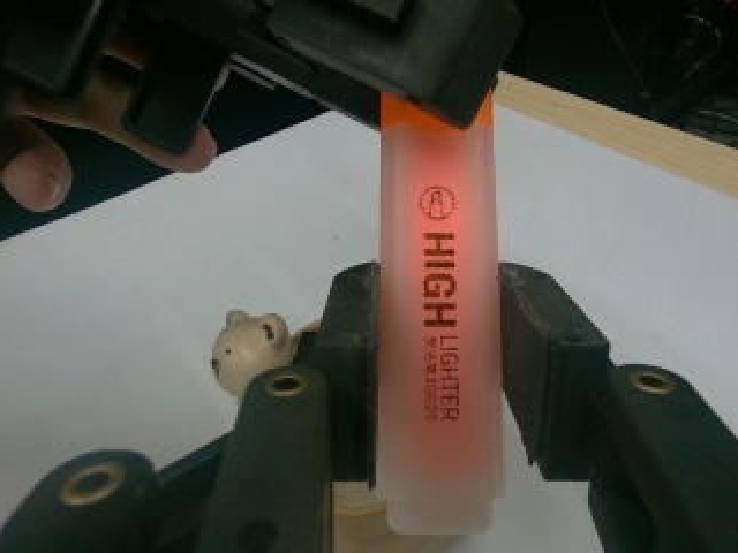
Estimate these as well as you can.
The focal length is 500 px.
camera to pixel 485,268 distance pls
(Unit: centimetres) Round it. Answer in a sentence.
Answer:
I'd estimate 8 cm.
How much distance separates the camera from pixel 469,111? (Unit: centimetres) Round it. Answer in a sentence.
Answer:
It's roughly 9 cm from the lens.
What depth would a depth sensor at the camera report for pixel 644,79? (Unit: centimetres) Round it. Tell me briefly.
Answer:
Estimated at 142 cm.
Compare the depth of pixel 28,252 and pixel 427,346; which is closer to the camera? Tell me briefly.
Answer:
Pixel 427,346, I think.
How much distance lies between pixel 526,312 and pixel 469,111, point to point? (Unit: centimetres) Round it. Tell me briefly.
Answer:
approx 4 cm
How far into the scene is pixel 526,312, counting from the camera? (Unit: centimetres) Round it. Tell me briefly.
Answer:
8 cm or so.
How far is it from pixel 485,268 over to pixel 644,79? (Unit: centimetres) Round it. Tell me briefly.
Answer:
165 cm or so.
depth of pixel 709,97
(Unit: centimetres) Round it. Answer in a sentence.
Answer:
Its depth is about 154 cm.
